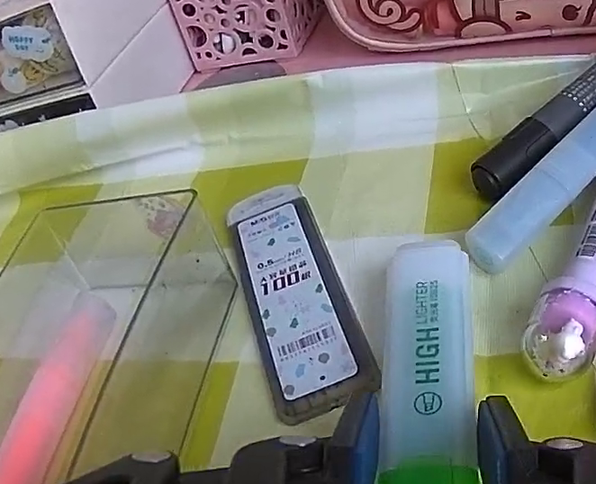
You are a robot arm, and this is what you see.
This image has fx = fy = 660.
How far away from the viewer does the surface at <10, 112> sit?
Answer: 32.6 cm or so.
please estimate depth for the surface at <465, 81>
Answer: Looks like 27.9 cm.
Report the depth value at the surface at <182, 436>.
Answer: Its depth is about 20.0 cm.
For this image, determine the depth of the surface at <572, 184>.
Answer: Roughly 20.9 cm from the viewpoint.
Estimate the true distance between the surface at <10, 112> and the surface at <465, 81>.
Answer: Close to 22.9 cm.
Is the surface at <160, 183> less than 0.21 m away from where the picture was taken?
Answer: Nope.
